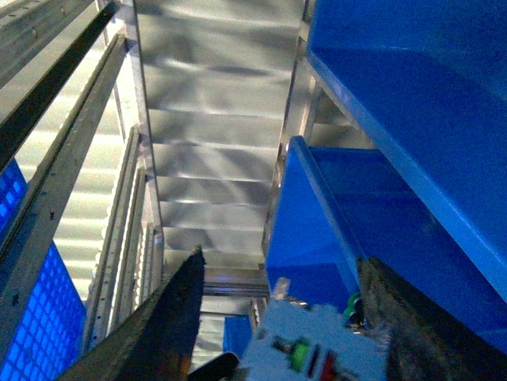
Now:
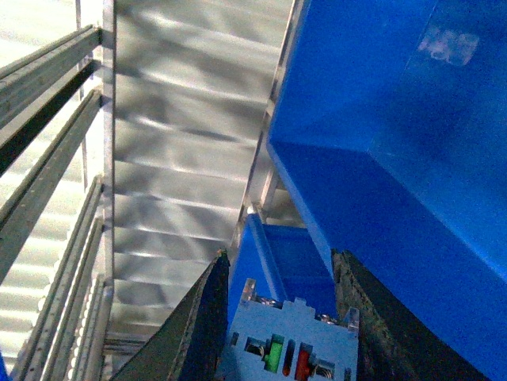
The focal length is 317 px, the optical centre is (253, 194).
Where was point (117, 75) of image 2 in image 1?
[139, 15]
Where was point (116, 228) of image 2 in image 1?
[159, 178]
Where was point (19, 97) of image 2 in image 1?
[46, 32]
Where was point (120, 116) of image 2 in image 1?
[147, 61]
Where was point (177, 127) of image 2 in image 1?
[206, 67]
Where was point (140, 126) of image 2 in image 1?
[169, 70]
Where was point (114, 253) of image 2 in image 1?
[159, 202]
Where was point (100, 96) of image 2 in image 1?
[124, 40]
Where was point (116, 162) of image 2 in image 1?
[150, 110]
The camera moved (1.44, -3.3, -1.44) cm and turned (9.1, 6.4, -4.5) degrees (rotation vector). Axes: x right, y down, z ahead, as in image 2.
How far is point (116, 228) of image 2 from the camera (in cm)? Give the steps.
Match in image 1: (159, 178)
Lens distortion: small
With the camera's turn undone = (159, 178) rotated by (-9.1, -6.4, 4.5) degrees = (118, 220)
Shift in y = 220 − 228 = -8 px, too small to triangulate
Estimated depth ≈ 112.3 cm
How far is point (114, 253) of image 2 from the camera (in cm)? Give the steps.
Match in image 1: (159, 202)
Lens distortion: small
With the camera's turn undone = (159, 202) rotated by (-9.1, -6.4, 4.5) degrees = (115, 245)
Shift in y = 245 − 253 = -8 px, too small to triangulate
Estimated depth ≈ 117.1 cm
